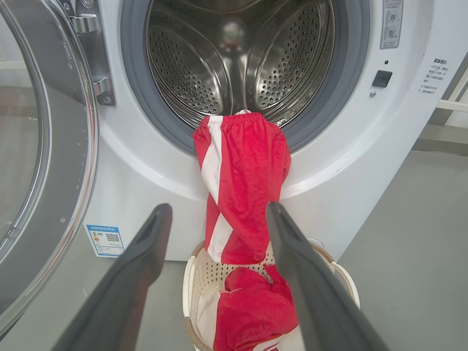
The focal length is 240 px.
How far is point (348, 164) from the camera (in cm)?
40.5
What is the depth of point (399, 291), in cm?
56.9
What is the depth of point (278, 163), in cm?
39.0
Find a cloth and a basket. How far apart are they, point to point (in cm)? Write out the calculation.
Cloth: at (243, 152), depth ≈ 38.3 cm
Basket: at (206, 273), depth ≈ 52.1 cm
Gap in the image plane ≈ 26.1 cm
Depth gap = 52.1 − 38.3 = 13.8 cm
Total distance = √(gap in the image plane² + depth gap²) = √(26.1² + 13.8²) = 29.5 cm
